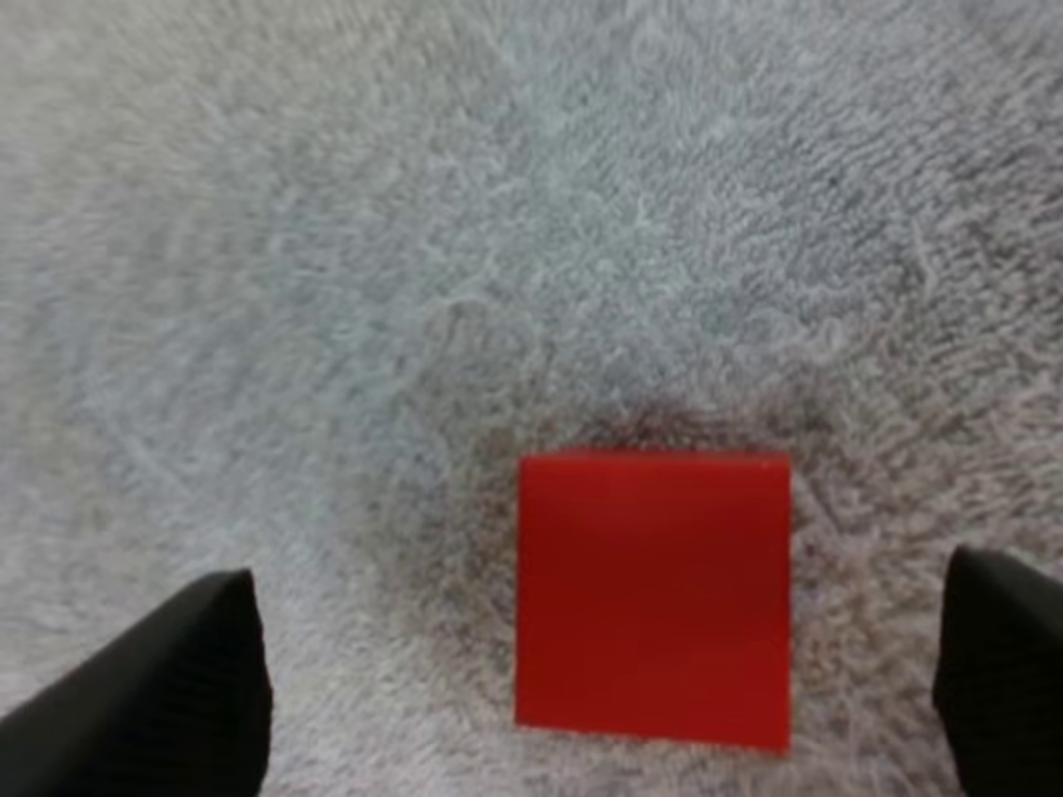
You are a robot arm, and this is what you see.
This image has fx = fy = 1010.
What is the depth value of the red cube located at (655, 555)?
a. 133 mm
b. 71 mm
a.
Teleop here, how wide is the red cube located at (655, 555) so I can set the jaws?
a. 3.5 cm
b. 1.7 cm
a.
